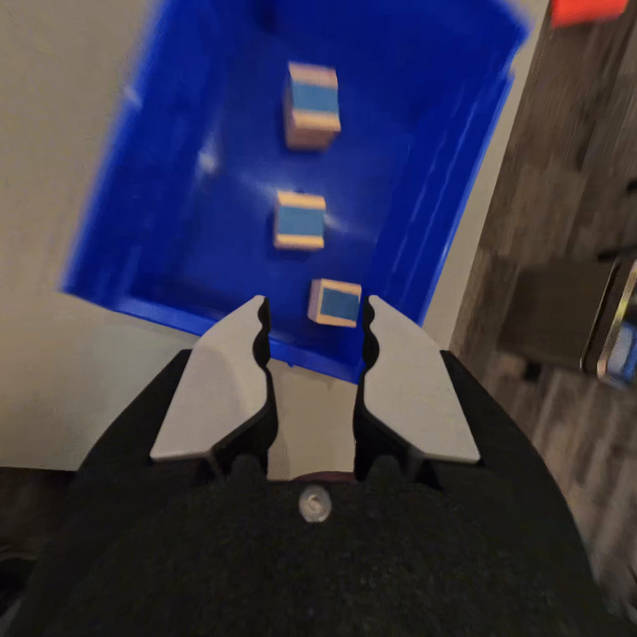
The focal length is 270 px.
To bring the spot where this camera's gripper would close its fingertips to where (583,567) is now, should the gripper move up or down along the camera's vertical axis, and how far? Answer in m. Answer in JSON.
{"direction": "down", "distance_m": 0.052}

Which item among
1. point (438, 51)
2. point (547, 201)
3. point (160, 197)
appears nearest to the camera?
point (160, 197)

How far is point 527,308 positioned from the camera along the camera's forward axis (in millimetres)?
1193

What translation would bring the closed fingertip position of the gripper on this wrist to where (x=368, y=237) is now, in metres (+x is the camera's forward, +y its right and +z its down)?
(0.141, 0.054, -0.077)

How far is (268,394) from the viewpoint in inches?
2.95

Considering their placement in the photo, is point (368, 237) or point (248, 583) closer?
point (248, 583)

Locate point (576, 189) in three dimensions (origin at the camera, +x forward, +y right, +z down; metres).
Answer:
(1.287, 1.240, -0.622)

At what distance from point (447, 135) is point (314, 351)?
0.22 m

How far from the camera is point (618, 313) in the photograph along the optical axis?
90.0 centimetres

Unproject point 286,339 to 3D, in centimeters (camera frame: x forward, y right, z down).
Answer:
(27.5, -3.3, 2.2)

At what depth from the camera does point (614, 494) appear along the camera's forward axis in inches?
64.36

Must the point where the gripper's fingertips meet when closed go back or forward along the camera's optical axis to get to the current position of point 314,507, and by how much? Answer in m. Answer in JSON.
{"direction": "back", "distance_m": 0.091}

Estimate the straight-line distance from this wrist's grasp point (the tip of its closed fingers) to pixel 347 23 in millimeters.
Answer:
247

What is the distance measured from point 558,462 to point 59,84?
7.228 ft

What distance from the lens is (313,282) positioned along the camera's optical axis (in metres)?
0.26

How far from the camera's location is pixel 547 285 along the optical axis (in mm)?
1139

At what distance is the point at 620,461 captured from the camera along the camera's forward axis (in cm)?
161.5

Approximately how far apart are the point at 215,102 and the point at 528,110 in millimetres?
1548

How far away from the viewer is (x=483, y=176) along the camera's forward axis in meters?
0.32

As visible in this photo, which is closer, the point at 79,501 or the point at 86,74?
the point at 79,501

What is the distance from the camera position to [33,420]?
0.738 ft

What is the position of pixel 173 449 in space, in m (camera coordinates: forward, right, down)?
(0.062, -0.033, 0.030)

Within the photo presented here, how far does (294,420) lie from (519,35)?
369 millimetres

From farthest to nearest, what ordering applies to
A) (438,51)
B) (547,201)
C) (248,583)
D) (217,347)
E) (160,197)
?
(547,201), (438,51), (160,197), (217,347), (248,583)

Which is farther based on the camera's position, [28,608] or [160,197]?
[160,197]

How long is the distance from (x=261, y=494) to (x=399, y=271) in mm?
215

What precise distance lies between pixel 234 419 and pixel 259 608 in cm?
3.7
